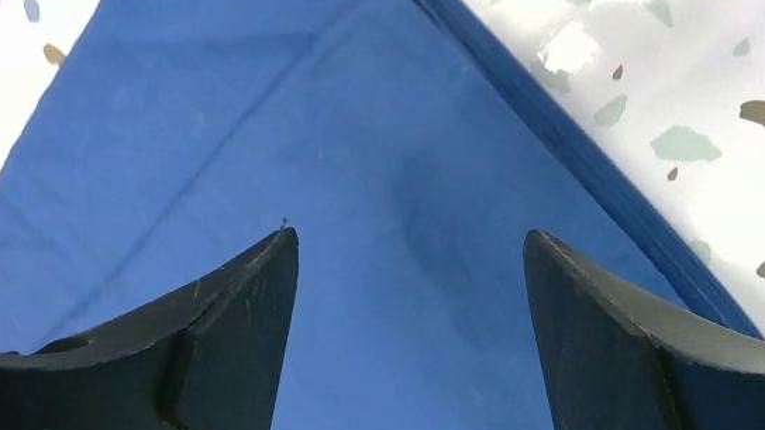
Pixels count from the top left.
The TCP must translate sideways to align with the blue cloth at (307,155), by 2 in to the left.
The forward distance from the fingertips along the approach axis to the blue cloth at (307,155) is 3 in.
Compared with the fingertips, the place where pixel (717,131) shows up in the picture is higher.
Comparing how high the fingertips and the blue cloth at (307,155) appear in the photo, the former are lower.
